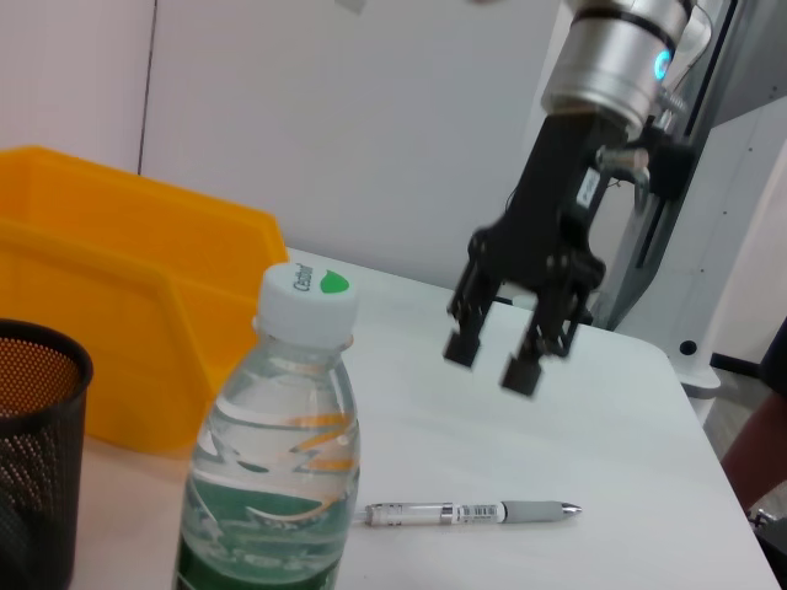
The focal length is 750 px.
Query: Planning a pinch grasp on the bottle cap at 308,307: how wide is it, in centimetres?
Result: Approximately 3.0 cm.
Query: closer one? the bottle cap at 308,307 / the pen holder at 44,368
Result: It's the bottle cap.
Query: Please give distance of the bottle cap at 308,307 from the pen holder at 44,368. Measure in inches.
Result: It's about 6.5 in.
